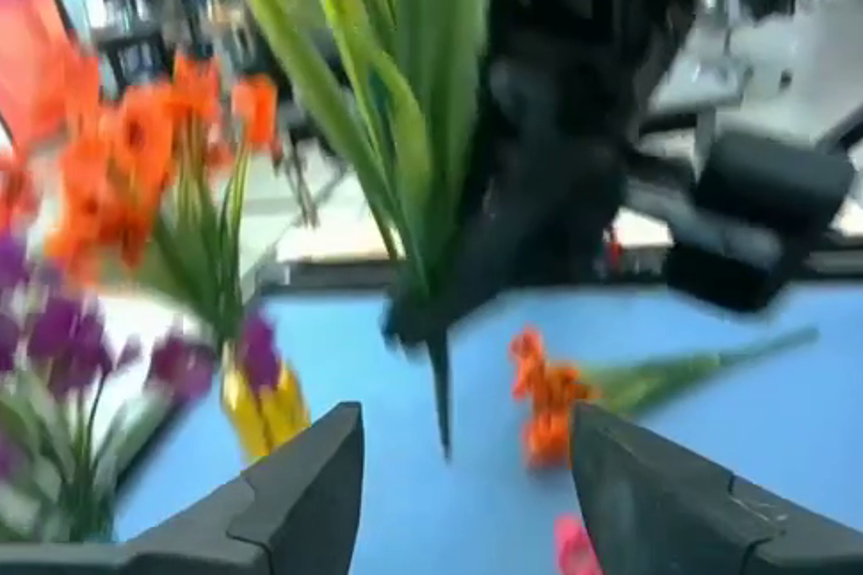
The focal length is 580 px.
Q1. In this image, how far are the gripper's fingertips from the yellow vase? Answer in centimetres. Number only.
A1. 37.0

